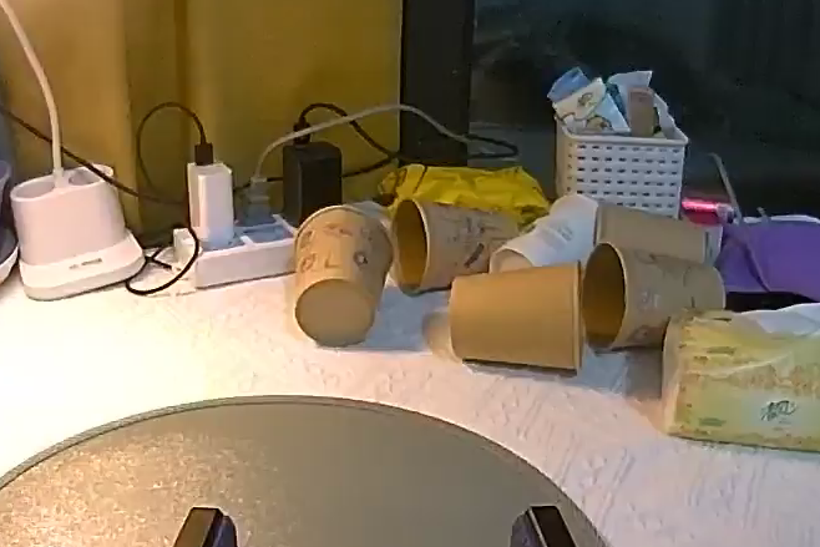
Suppose the desk lamp stays put and the paper cup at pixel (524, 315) gets nudged away from it. Seen from the camera, does the paper cup slide left or right?
Options: right | left
=> right
To spot the desk lamp near the end of an edge-to-edge sweep of the photo, should the sweep begin at the right or left edge?
Options: left | right
=> right
